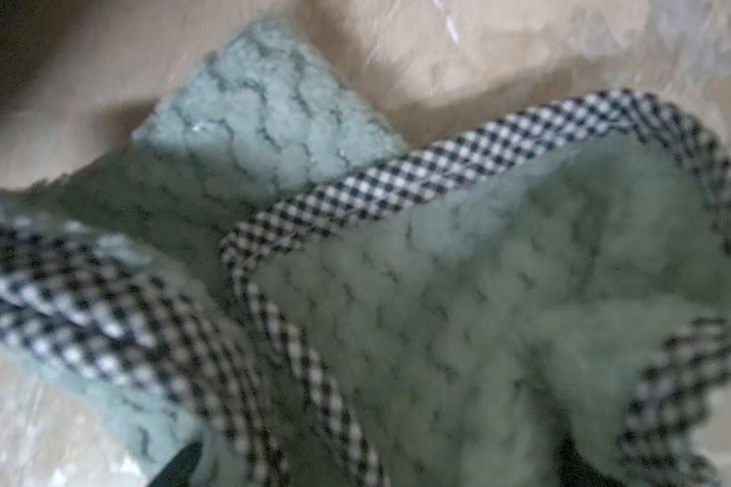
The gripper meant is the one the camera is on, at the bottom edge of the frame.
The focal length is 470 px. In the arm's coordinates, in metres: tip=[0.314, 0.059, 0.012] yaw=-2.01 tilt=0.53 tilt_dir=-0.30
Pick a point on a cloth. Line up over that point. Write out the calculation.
Cloth: at (304, 295)
Spot straight below the gripper: (380, 470)
Gap right in the image ≈ -0.016 m
Gap up in the image ≈ 0.033 m
Image right, in the arm's axes = (cos(yaw), sin(yaw)) = (cos(-2.01), sin(-2.01)) = (-0.425, -0.905)
Image up, in the arm's axes = (-sin(yaw), cos(yaw)) = (0.905, -0.425)
Move = gap right × image right + gap up × image up = -0.016 × (-0.425, -0.905) + 0.033 × (0.905, -0.425) = (0.037, 0.000) m
New position = tip + move = (0.314, 0.059) + (0.037, 0.000) = (0.351, 0.059) m
Distance to move = √(0.037² + 0.000²) = 0.037 m
Lined up before moving (within 0.02 m)? 0.037 ≥ 0.02, so no
